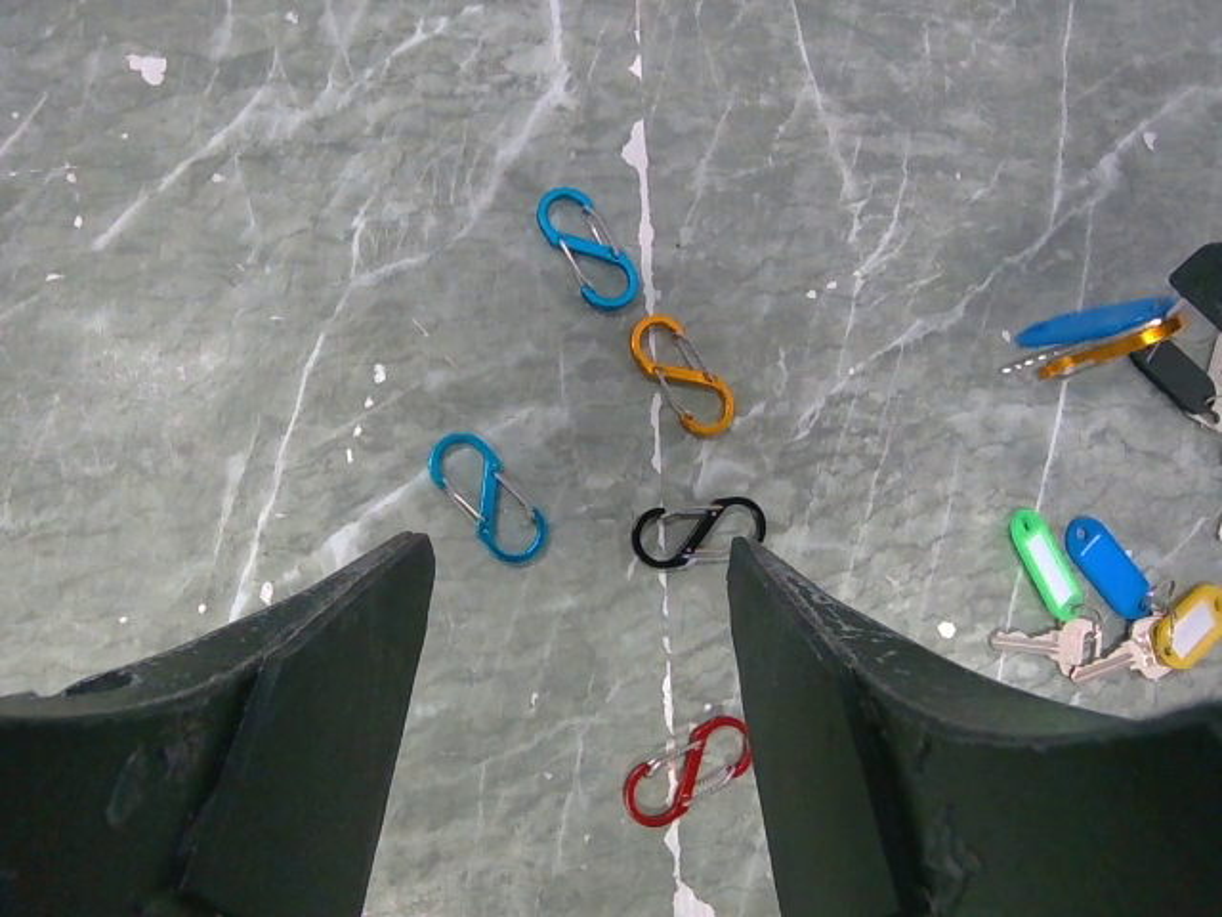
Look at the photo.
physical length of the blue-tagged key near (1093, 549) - 0.05 m
